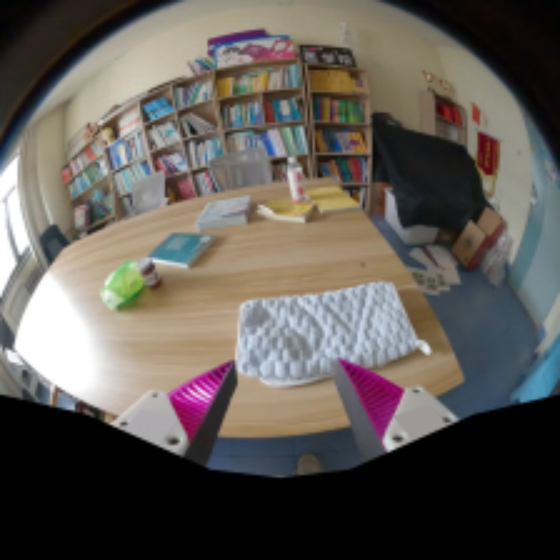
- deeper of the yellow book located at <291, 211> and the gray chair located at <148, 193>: gray chair
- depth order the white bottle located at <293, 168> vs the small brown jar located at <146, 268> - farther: white bottle
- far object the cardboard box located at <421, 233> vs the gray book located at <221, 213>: cardboard box
